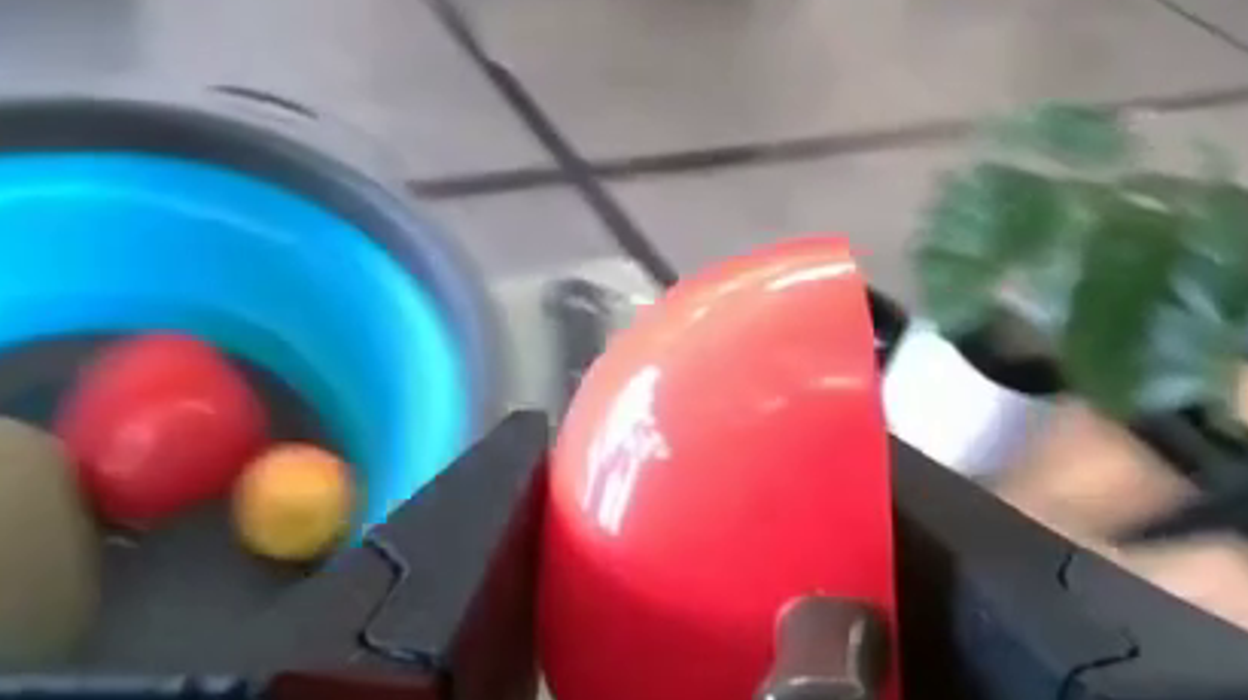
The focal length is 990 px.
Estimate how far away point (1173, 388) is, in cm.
44.4
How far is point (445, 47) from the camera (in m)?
2.761
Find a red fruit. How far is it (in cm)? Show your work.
Location: (165, 418)
Edge pixels: (121, 341), (200, 499)
Apparent size = √((200 − 121)² + (499 − 341)²) = 177 px
Actual size ≈ 5.3 cm
Distance from the camera = focal length × actual size / apparent size = 990 × 5.3 / 177 = 29.6 cm
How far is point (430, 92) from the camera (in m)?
2.545
